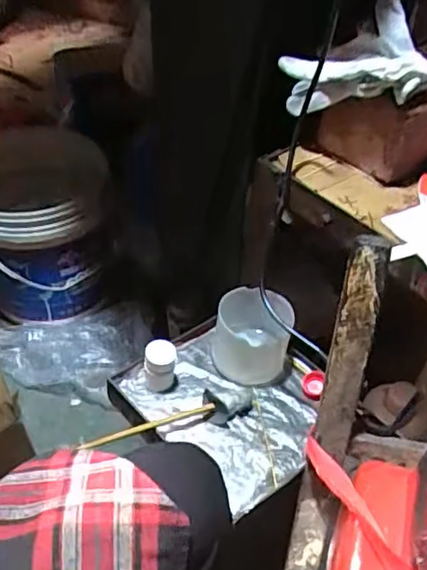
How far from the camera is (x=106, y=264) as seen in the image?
40.69 inches

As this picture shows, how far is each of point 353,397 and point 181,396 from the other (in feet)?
0.782

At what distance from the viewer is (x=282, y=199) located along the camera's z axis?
632mm

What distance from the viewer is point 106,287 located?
1049 mm

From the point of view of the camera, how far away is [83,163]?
1.124 meters

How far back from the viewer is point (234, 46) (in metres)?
1.052

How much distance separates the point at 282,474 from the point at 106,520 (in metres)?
0.300

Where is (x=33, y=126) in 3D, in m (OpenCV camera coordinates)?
(-0.334, -0.290, 1.130)

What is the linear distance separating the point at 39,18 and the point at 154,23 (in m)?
1.036

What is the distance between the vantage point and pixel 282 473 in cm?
61.8

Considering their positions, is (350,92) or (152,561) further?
(350,92)

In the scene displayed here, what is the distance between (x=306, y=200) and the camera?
0.636 metres

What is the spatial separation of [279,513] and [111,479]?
0.433m

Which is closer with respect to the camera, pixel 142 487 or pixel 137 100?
pixel 142 487

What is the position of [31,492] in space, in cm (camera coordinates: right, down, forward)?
(-12.4, 14.1, 38.5)

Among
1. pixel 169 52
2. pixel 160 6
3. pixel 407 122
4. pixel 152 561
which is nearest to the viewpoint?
pixel 152 561

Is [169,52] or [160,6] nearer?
[160,6]

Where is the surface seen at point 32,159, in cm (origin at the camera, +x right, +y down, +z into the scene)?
(-34.1, -23.2, 114.1)

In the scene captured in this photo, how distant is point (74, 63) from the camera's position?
1523mm

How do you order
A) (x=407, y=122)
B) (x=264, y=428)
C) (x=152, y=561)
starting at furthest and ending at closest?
(x=264, y=428)
(x=407, y=122)
(x=152, y=561)

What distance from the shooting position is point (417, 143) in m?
0.615

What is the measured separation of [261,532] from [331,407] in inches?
12.13

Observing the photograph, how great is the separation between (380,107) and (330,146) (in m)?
0.078
